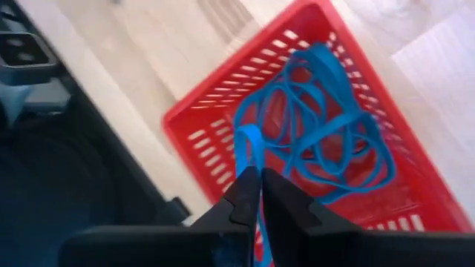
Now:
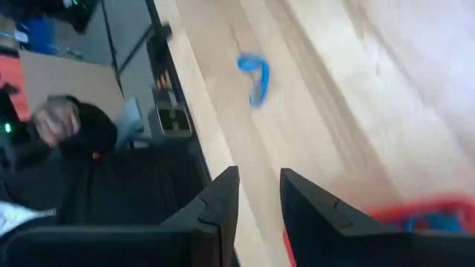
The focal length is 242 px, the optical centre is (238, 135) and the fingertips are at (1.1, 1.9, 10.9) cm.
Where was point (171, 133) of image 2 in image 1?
[23, 66]
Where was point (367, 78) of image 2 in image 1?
out of view
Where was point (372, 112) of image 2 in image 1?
out of view
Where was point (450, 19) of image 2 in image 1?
out of view
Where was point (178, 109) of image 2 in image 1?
[23, 33]
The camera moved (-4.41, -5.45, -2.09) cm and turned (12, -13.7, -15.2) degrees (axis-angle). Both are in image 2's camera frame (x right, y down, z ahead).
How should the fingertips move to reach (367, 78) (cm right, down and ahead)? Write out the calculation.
Match in image 1: out of view, so can't triangulate
Depth: about 19.5 cm
Right of the camera = (x - centre x) * depth / focal length = (367 - 238) * 19.5 / 242 = 10.4 cm
Down from the camera = (y - centre y) * depth / focal length = (78 - 135) * 19.5 / 242 = -4.6 cm
Offset = (right, down, depth) - fingertips = (10.4, -4.6, 19.5) - (1.1, 1.9, 10.9) = (9.3, -6.5, 8.6) cm
Would closing now pinch that exact spot? no
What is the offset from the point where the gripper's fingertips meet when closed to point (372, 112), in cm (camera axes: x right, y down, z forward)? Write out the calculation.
Match in image 1: out of view, so can't triangulate
Depth: about 19.2 cm
Right of the camera = (x - centre x) * depth / focal length = (372 - 238) * 19.2 / 242 = 10.6 cm
Down from the camera = (y - centre y) * depth / focal length = (112 - 135) * 19.2 / 242 = -1.8 cm
Offset = (right, down, depth) - fingertips = (10.6, -1.8, 19.2) - (1.1, 1.9, 10.9) = (9.5, -3.7, 8.3) cm
Would closing now pinch that exact spot? no
